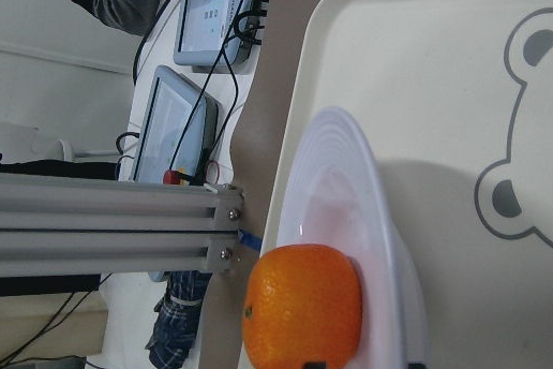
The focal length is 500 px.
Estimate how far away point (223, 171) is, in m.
0.664
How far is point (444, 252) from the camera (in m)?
0.245
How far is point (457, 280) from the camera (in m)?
0.237
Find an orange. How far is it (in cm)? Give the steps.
Pixel: (302, 305)
Edge pixels: (243, 312), (360, 312)
Size in pixels = 360 - 243 = 117 px
Actual size ≈ 4.6 cm
Distance from the camera = focal length × actual size / size in pixels = 500 × 4.6 / 117 = 19.7 cm
